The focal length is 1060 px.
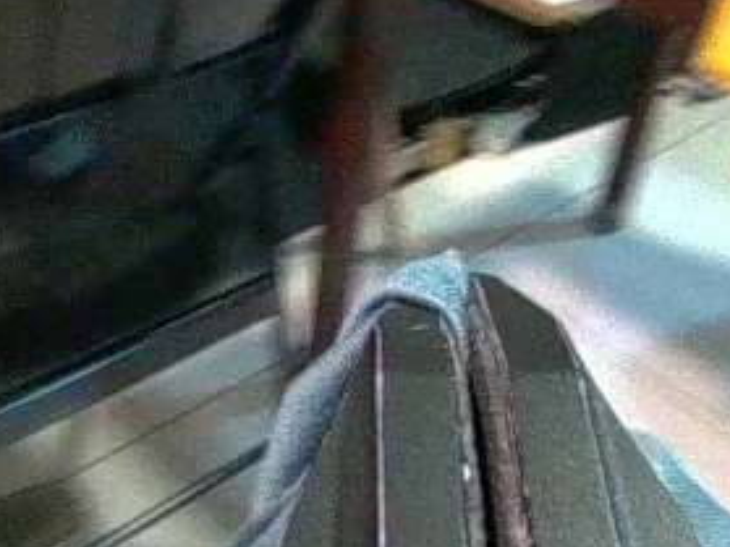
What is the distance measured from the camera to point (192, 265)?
836mm

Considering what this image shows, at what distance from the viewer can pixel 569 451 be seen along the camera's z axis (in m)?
0.08

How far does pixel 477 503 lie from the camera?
0.08m

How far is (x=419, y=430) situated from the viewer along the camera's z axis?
0.263ft

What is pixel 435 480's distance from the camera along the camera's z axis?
76 millimetres

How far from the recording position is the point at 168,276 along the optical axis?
0.83 m

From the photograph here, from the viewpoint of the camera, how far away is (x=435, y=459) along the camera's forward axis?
0.255ft

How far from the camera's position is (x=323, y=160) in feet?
3.06

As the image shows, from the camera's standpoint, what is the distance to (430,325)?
0.301 ft
